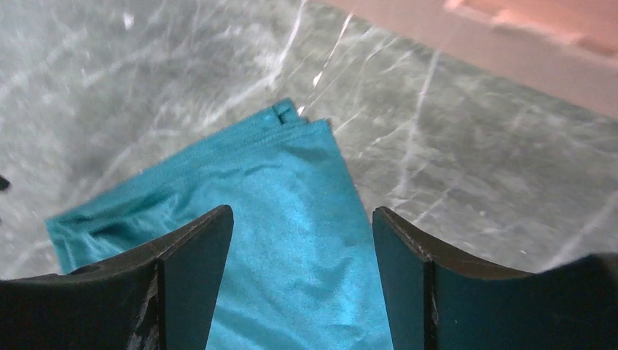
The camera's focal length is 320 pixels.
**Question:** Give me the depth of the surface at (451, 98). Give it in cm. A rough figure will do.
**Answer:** ~22 cm

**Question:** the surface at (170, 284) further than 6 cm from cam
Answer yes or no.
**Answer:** yes

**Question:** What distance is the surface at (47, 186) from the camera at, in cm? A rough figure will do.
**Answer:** ~28 cm

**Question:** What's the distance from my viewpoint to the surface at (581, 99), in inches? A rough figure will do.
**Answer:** ~8 in

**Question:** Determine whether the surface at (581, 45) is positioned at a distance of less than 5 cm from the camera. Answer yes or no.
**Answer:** no

